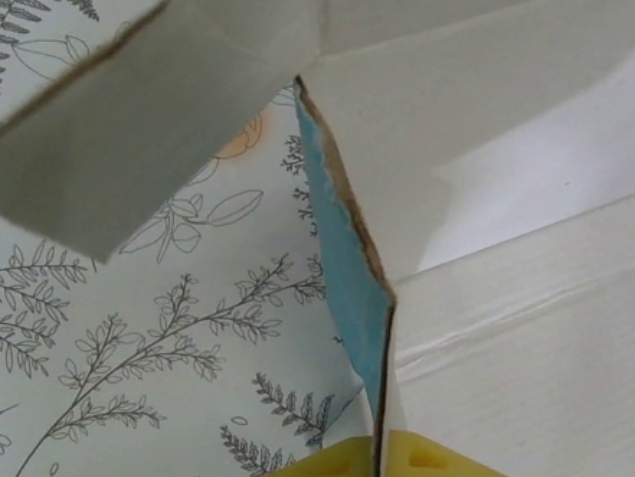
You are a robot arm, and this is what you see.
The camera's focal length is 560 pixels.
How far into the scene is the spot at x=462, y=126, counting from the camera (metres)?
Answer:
0.180 m
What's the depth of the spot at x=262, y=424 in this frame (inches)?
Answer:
7.2 in
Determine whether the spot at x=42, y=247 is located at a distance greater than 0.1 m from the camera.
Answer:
yes
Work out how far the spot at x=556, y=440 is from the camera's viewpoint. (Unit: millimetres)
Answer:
185 mm
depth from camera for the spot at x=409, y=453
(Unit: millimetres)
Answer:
82 mm
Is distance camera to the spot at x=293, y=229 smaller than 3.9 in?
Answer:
no
